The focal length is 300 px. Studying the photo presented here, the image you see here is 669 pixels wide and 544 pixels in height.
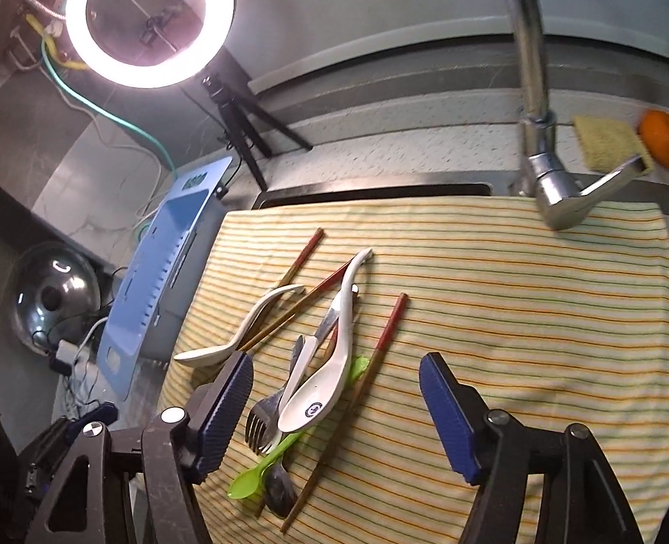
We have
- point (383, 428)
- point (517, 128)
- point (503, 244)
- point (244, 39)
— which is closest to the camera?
point (383, 428)

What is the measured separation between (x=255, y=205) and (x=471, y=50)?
0.398 meters

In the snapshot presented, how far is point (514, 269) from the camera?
7.70 inches

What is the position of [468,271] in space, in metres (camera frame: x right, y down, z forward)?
(0.103, -0.001, 0.215)

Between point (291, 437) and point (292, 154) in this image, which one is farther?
point (292, 154)

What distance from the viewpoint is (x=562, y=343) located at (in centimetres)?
15.4

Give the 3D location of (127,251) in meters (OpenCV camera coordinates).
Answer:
(-0.510, -0.053, 0.610)

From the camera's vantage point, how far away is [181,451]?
2.46 inches

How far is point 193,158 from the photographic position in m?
0.615

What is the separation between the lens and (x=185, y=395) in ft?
0.965

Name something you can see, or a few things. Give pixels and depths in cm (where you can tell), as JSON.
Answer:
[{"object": "marked spoon", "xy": [314, 402]}, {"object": "orange", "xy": [663, 136]}, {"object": "faucet", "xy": [533, 86], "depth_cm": 14.8}, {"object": "sponge", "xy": [605, 139]}, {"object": "ring light", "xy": [150, 13]}]

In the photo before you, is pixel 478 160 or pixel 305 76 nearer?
pixel 478 160

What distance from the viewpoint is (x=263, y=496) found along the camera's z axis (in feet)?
0.638

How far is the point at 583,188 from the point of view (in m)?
0.156

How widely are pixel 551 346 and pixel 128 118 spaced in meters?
0.826

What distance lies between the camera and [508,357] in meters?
0.171

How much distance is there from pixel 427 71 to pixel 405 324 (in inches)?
12.16

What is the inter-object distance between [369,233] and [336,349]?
11.5cm
